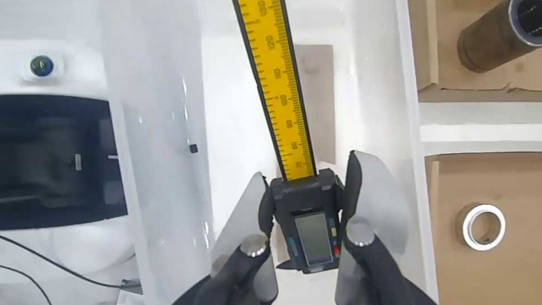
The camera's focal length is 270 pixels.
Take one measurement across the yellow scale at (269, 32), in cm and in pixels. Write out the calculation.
Physical span ≈ 1.6 cm
Endpoints: (244, 39), (289, 27)
Apparent span = √((289 − 244)² + (39 − 27)²) = 47 px
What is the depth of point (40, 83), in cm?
56.0
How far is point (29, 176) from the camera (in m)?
0.644
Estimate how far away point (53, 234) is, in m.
0.592
